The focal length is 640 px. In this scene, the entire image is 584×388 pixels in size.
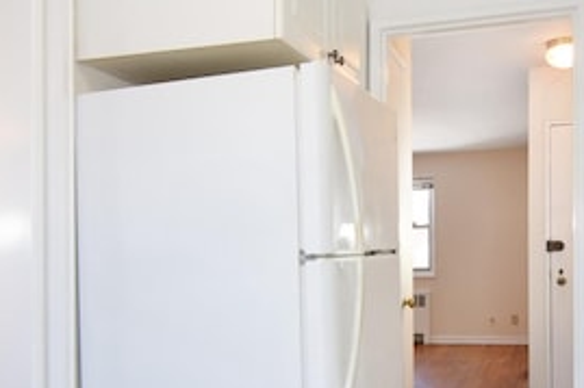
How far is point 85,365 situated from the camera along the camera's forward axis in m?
1.83

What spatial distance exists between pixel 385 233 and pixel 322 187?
1.75 ft

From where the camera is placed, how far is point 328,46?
6.87 feet

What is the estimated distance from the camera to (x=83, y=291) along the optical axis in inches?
72.8

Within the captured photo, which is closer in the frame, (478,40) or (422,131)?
(478,40)

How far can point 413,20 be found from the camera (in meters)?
2.44

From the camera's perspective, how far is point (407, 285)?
2.79 m

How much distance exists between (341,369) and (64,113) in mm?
1043

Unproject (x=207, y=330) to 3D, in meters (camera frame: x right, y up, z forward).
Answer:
(-0.21, -0.36, 1.66)

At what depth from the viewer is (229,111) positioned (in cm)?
168

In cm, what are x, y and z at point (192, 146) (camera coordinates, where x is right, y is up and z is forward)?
(-25, 12, 172)

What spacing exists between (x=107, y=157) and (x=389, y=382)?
1085 millimetres

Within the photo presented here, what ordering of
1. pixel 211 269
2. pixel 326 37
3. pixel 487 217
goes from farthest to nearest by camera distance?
pixel 487 217
pixel 326 37
pixel 211 269

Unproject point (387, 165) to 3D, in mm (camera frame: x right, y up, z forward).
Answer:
(321, 90, 2083)

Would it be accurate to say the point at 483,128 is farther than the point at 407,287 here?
Yes

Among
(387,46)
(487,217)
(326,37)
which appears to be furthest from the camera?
(487,217)

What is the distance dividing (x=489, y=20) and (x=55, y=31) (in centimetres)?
145

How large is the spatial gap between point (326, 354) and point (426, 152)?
637 cm

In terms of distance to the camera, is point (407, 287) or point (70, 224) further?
point (407, 287)

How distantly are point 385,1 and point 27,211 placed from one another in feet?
4.91

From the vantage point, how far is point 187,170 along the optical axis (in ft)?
5.64

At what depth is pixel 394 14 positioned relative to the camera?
8.14 feet

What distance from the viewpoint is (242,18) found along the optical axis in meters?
1.78
